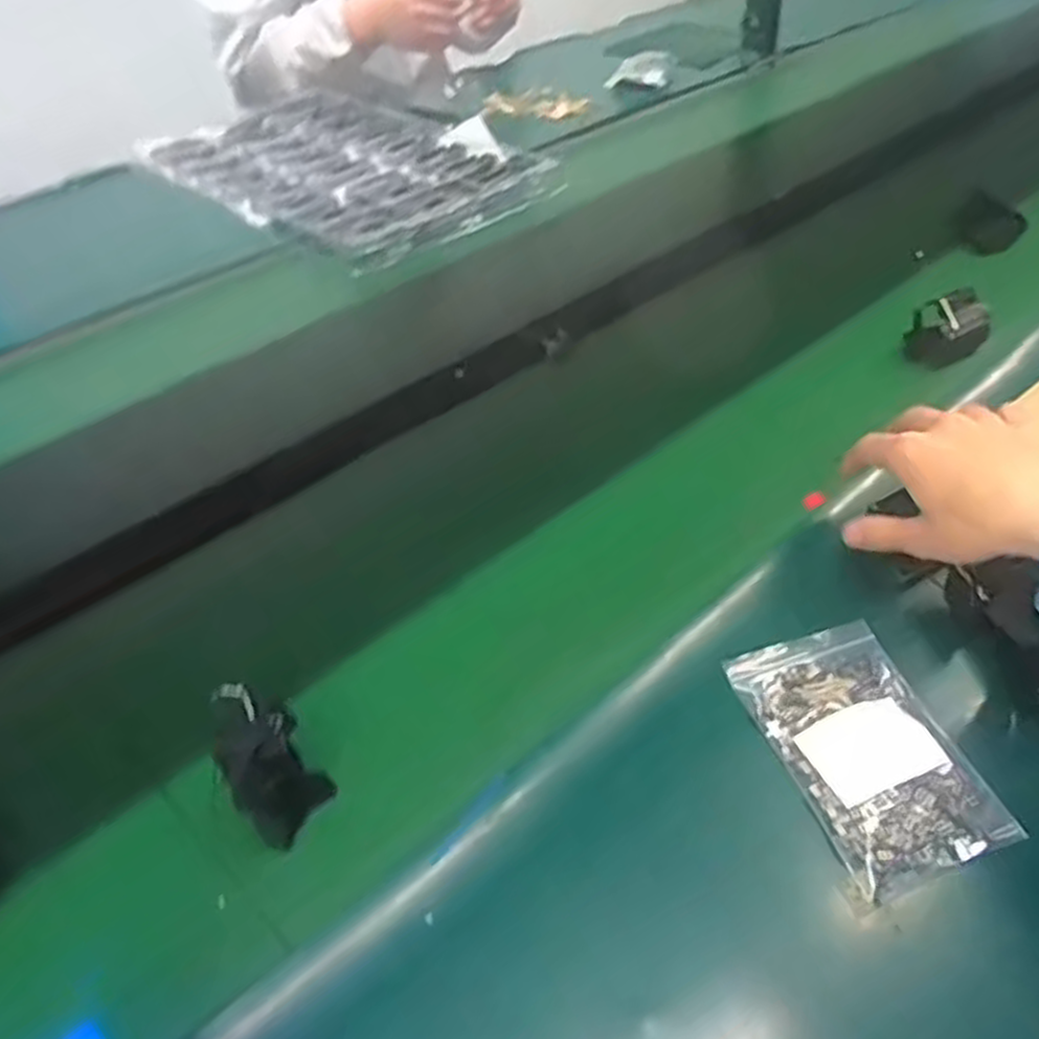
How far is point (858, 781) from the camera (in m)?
0.450
